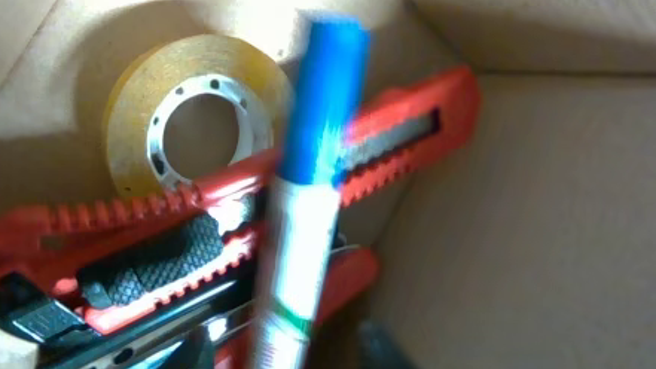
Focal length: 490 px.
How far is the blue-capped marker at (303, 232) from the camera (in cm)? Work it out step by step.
Actual size ~ 1.6 cm
Endpoints: (269, 226), (331, 238)
Size in pixels = sqrt((331 - 269)**2 + (238 - 226)**2) = 63 px
Distance = focal length * actual size / size in pixels = 490 * 1.6 / 63 = 12.4 cm
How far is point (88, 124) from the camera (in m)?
0.132
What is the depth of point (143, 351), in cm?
13.8
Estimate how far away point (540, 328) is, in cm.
12.1
